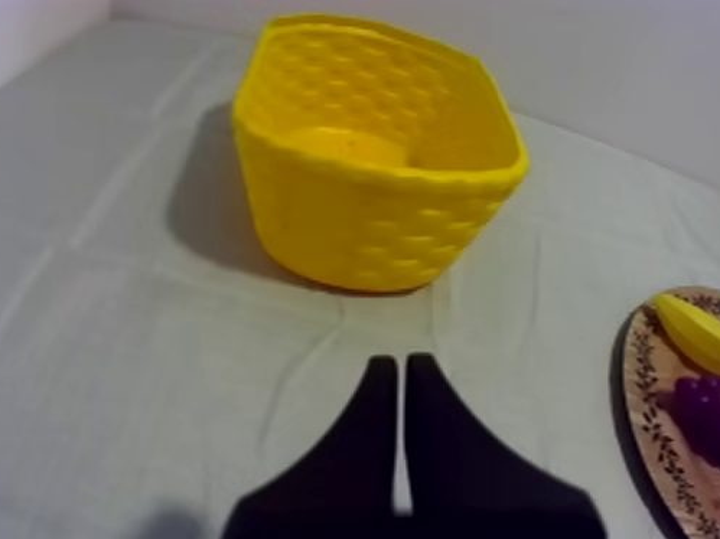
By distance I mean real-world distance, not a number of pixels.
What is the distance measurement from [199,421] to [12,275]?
0.176 metres

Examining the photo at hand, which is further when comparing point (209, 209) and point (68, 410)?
point (209, 209)

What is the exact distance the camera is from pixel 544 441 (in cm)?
32.6

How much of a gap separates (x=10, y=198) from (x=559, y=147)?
606 mm

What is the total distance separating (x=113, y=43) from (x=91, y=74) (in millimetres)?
98

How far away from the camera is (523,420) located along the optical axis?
1.103 ft

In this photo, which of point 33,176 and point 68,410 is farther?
point 33,176

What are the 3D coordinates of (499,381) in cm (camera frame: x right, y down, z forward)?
(9.2, 7.4, 35.8)

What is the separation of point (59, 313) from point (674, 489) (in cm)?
41.4

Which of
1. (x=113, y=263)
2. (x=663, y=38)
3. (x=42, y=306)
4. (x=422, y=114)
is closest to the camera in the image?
(x=42, y=306)

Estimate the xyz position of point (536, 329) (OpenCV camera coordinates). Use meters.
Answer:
(0.131, 0.045, 0.402)

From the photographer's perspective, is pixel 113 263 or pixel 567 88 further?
pixel 567 88

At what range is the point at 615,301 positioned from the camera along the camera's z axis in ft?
1.470

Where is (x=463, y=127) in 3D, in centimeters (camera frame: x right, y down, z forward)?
(8.7, -12.0, 45.5)

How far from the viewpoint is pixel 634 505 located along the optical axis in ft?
0.977

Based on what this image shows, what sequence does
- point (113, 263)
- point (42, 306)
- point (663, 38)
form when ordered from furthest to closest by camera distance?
1. point (663, 38)
2. point (113, 263)
3. point (42, 306)

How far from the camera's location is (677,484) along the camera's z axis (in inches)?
12.01

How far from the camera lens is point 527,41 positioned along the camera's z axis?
63.4cm

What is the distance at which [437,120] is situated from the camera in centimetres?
49.2

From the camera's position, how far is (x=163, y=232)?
0.395 metres

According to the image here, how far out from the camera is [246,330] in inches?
13.63

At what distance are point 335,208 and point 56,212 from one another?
23.0cm

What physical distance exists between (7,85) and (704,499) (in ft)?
2.448
